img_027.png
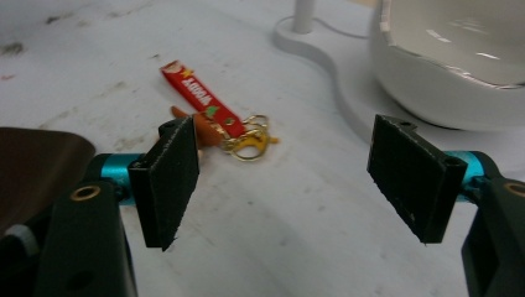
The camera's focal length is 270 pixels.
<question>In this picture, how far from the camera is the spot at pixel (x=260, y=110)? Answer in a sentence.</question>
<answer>The range from the camera to the spot at pixel (x=260, y=110) is 22.4cm.</answer>
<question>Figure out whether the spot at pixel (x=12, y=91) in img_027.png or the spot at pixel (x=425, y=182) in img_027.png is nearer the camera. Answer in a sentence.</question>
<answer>Measured from the camera, the closer of the spot at pixel (x=425, y=182) in img_027.png and the spot at pixel (x=12, y=91) in img_027.png is the spot at pixel (x=425, y=182) in img_027.png.</answer>
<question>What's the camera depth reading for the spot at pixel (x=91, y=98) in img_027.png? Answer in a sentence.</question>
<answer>The scene depth at the spot at pixel (x=91, y=98) in img_027.png is 23.6cm.</answer>
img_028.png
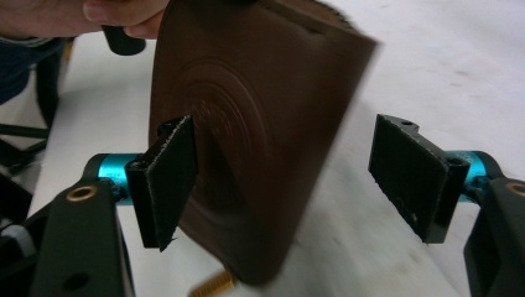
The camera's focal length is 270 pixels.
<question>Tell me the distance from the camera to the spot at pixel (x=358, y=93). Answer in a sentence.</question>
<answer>The spot at pixel (x=358, y=93) has a depth from the camera of 16.9cm.</answer>
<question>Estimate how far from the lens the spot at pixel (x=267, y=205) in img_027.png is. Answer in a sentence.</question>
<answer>The spot at pixel (x=267, y=205) in img_027.png lies at roughly 17.0cm from the camera.</answer>
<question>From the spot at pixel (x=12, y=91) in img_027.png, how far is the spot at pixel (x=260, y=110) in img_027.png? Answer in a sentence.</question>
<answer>The direct distance between the spot at pixel (x=12, y=91) in img_027.png and the spot at pixel (x=260, y=110) in img_027.png works out to 22.6cm.</answer>
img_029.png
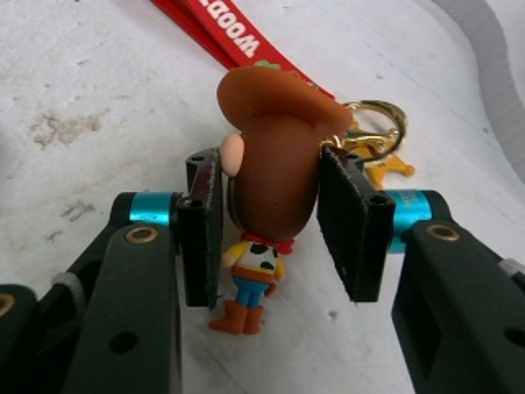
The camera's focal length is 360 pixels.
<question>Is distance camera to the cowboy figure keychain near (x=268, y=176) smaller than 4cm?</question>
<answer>no</answer>
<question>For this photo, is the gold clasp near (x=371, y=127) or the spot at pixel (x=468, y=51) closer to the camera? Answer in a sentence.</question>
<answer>From the camera's viewpoint, the closer of the gold clasp near (x=371, y=127) and the spot at pixel (x=468, y=51) is the gold clasp near (x=371, y=127).</answer>
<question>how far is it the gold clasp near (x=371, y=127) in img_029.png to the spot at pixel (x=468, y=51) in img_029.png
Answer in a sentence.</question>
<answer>Between the gold clasp near (x=371, y=127) in img_029.png and the spot at pixel (x=468, y=51) in img_029.png, the distance is 7.5cm.</answer>
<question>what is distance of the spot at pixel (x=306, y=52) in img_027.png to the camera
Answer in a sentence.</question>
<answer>The spot at pixel (x=306, y=52) in img_027.png appears at a camera distance of 26.9cm.</answer>
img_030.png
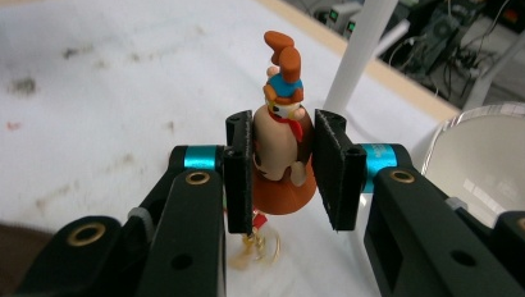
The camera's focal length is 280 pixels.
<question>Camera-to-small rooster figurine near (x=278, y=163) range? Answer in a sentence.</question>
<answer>The photo places the small rooster figurine near (x=278, y=163) at a depth of 11.6cm.</answer>
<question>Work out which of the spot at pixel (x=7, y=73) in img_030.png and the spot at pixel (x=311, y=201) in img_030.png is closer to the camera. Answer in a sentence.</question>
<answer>Weighing the spot at pixel (x=7, y=73) in img_030.png against the spot at pixel (x=311, y=201) in img_030.png for camera distance, the nearer is the spot at pixel (x=311, y=201) in img_030.png.</answer>
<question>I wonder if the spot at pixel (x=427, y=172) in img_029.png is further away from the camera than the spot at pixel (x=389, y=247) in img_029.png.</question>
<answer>yes</answer>
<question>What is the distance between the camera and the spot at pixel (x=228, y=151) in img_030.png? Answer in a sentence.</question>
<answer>The distance from the camera to the spot at pixel (x=228, y=151) in img_030.png is 8.6cm.</answer>
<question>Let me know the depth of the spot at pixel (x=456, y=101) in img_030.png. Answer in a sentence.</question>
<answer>Along the camera's viewing axis, the spot at pixel (x=456, y=101) in img_030.png is 145.8cm out.</answer>
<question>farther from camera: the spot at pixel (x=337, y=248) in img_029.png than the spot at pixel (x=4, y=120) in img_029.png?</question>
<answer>no</answer>
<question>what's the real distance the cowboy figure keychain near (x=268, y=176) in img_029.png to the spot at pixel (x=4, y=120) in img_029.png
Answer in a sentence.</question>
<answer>Between the cowboy figure keychain near (x=268, y=176) in img_029.png and the spot at pixel (x=4, y=120) in img_029.png, the distance is 9.2cm.</answer>
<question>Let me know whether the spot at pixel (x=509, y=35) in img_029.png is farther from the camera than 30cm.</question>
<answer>no</answer>
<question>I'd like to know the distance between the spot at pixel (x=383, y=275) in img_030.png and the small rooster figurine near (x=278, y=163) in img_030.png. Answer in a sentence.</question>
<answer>The distance separating the spot at pixel (x=383, y=275) in img_030.png and the small rooster figurine near (x=278, y=163) in img_030.png is roughly 5.7cm.</answer>
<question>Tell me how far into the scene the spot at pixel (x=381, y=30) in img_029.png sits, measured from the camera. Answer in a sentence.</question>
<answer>The distance from the camera to the spot at pixel (x=381, y=30) in img_029.png is 16.8cm.</answer>
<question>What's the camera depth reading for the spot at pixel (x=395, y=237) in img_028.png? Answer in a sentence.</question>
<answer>The spot at pixel (x=395, y=237) in img_028.png is at a depth of 11.4cm.</answer>
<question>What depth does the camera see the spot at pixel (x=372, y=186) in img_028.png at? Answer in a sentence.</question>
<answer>The range from the camera to the spot at pixel (x=372, y=186) in img_028.png is 13.1cm.</answer>
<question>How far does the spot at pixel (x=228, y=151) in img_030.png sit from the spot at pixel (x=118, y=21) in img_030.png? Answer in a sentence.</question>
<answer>Measured in 3D, the distance from the spot at pixel (x=118, y=21) in img_030.png to the spot at pixel (x=228, y=151) in img_030.png is 38.4cm.</answer>
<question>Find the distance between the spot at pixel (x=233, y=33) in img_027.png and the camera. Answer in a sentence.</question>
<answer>The distance between the lens and the spot at pixel (x=233, y=33) in img_027.png is 30.4cm.</answer>
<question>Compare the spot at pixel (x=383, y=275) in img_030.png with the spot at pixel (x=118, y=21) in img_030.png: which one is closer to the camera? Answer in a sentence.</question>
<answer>Comparing the spot at pixel (x=383, y=275) in img_030.png with the spot at pixel (x=118, y=21) in img_030.png, the nearer to the camera is the spot at pixel (x=383, y=275) in img_030.png.</answer>
